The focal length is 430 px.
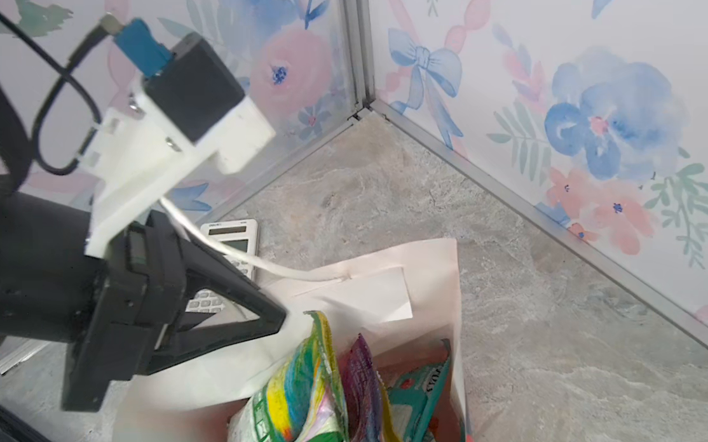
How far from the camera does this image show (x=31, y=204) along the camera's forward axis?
0.195 meters

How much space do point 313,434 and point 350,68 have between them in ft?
2.080

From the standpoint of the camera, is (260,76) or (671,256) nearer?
(671,256)

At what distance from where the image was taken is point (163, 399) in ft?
0.822

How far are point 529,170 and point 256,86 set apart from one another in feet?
1.315

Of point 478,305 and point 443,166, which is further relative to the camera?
point 443,166

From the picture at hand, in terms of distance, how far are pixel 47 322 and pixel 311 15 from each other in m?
0.572

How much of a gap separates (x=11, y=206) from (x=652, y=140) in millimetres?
514

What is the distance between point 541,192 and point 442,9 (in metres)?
0.257

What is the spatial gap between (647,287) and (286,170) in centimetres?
53.1

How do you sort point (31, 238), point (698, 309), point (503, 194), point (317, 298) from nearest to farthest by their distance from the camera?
point (31, 238) < point (317, 298) < point (698, 309) < point (503, 194)

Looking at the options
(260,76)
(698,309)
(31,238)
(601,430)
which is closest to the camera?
(31,238)

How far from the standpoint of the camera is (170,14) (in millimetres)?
541

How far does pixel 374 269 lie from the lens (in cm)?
25.8

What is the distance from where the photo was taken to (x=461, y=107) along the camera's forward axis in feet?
2.072

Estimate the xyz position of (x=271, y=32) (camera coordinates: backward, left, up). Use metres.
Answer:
(-0.637, 0.107, 0.235)

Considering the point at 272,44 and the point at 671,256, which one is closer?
the point at 671,256

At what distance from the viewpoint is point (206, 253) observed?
0.230 m

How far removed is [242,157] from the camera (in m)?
0.205

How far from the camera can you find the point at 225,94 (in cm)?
19.6

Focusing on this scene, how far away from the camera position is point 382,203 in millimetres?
619

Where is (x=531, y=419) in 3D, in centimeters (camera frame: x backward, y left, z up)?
(-41.8, -19.0, -19.9)

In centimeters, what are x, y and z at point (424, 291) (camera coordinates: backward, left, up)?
(-26.4, -4.4, -4.2)
